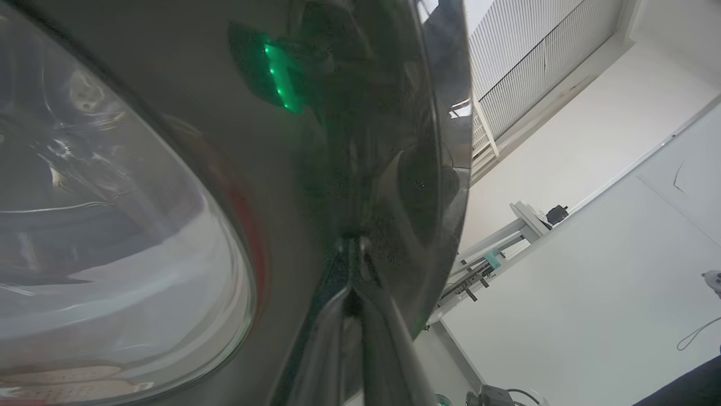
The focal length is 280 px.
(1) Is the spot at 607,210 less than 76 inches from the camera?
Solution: Yes
